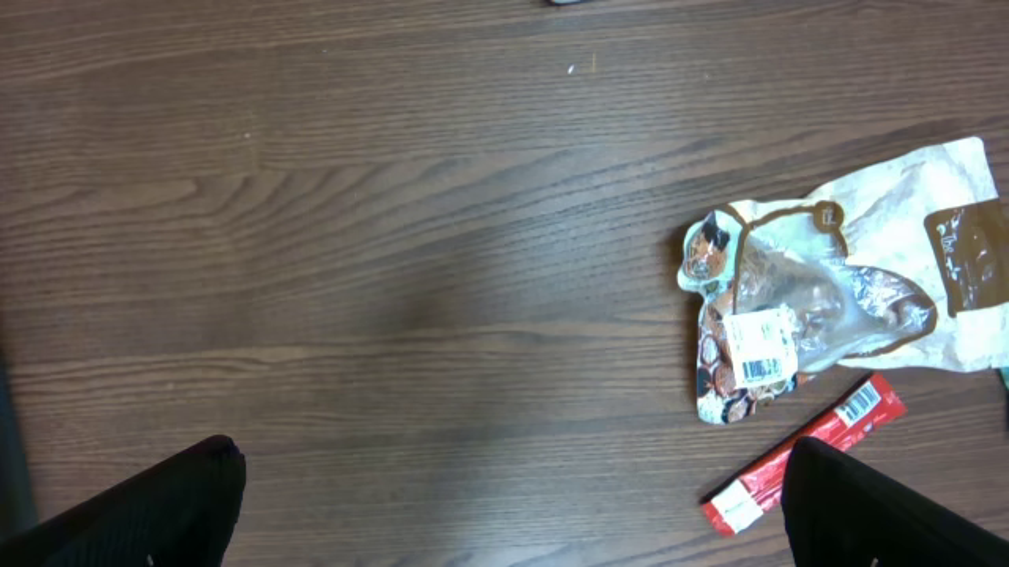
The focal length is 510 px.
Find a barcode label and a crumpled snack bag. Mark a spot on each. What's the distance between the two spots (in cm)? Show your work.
Barcode label: at (762, 347), depth ≈ 33.9 cm
Crumpled snack bag: at (820, 292), depth ≈ 34.2 cm
Gap in the image plane ≈ 5.5 cm
Depth gap = 34.2 − 33.9 = 0.3 cm
Straight-line distance = √(gap in the image plane² + depth gap²) = √(5.5² + 0.3²) = 5.5 cm
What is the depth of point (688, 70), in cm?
36.1
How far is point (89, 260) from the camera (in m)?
0.365
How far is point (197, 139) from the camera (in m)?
0.363
